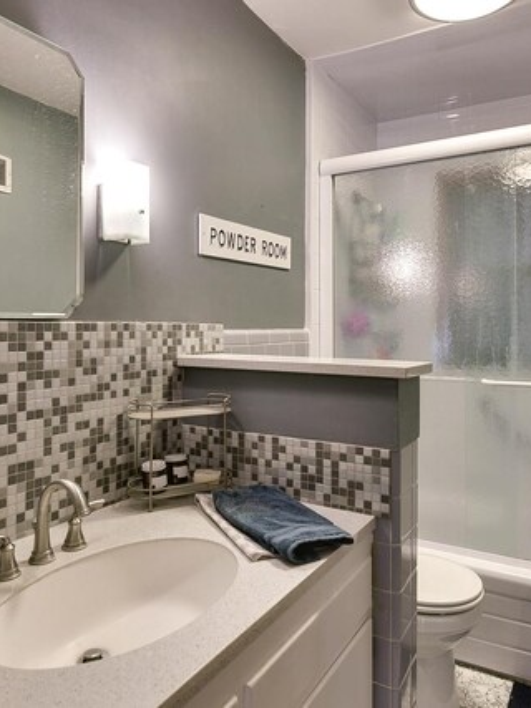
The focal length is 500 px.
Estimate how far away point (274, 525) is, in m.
1.040
